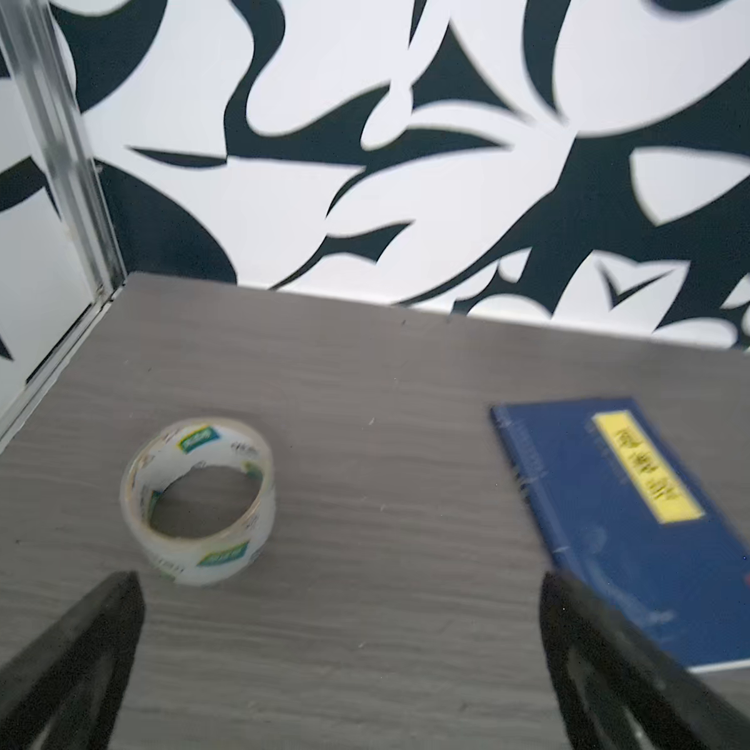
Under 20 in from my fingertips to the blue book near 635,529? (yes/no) yes
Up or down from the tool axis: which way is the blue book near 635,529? down
